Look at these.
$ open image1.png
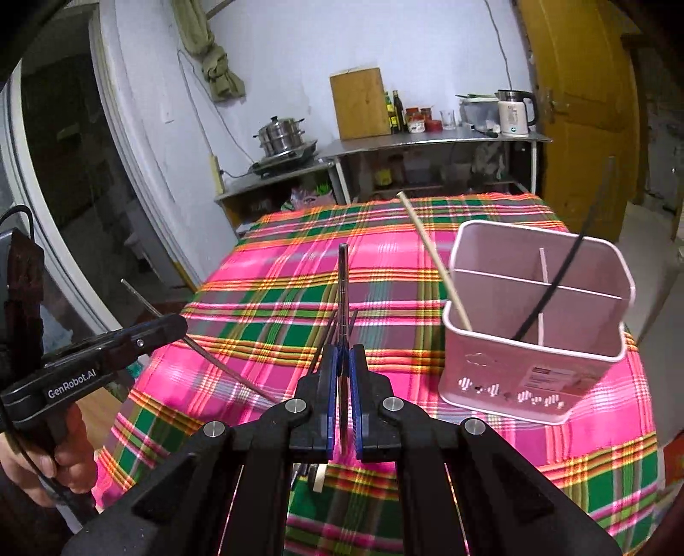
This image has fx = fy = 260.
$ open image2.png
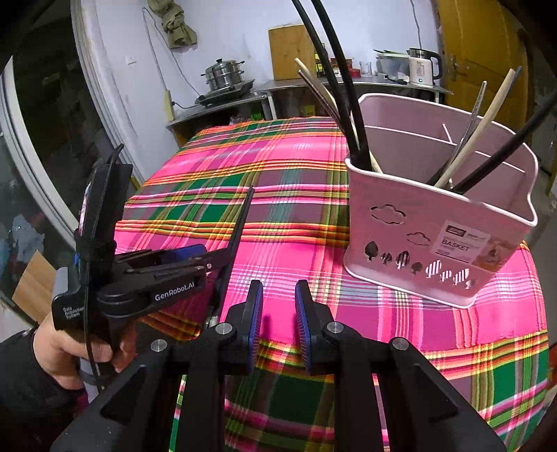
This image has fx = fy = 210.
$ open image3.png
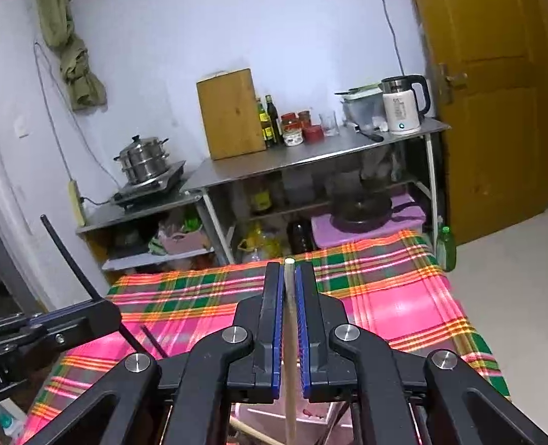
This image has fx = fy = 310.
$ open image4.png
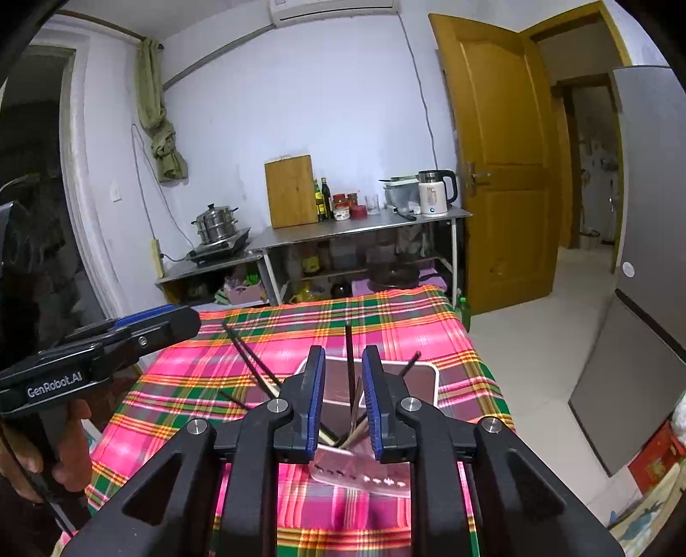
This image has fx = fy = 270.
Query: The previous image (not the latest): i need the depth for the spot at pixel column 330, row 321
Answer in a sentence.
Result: The distance from the camera to the spot at pixel column 330, row 321 is 9.1 cm.
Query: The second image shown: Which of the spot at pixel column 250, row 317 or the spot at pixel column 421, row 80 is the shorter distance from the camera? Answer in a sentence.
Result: In the depth comparison of the spot at pixel column 250, row 317 and the spot at pixel column 421, row 80, the closer one is the spot at pixel column 250, row 317.
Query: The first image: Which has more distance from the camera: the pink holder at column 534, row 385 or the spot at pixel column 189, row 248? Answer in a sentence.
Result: Checking the spot at pixel column 189, row 248 against the pink holder at column 534, row 385, the farther from the camera turns out to be the spot at pixel column 189, row 248.
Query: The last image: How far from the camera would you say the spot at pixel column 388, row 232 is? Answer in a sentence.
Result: The depth of the spot at pixel column 388, row 232 is 164.8 cm.
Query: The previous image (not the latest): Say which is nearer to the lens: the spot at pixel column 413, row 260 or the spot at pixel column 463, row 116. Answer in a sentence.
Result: In the comparison between the spot at pixel column 413, row 260 and the spot at pixel column 463, row 116, the closer to the camera is the spot at pixel column 413, row 260.
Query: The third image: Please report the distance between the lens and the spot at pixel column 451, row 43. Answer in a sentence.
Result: From the lens, the spot at pixel column 451, row 43 is about 105.9 cm away.
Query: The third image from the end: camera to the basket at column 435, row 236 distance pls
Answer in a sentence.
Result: The basket at column 435, row 236 is at a depth of 11.2 cm.
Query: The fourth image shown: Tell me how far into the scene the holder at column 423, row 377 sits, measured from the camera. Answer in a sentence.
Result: The distance from the camera to the holder at column 423, row 377 is 25.1 cm.
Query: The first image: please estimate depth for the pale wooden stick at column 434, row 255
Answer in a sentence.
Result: The depth of the pale wooden stick at column 434, row 255 is 16.6 cm.
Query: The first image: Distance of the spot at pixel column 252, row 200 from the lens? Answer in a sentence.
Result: The depth of the spot at pixel column 252, row 200 is 150.6 cm.
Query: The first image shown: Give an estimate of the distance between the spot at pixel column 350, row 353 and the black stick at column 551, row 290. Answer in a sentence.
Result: The direct distance between the spot at pixel column 350, row 353 and the black stick at column 551, row 290 works out to 14.7 cm.
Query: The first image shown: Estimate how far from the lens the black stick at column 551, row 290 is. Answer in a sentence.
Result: The black stick at column 551, row 290 appears at a camera distance of 13.9 cm.
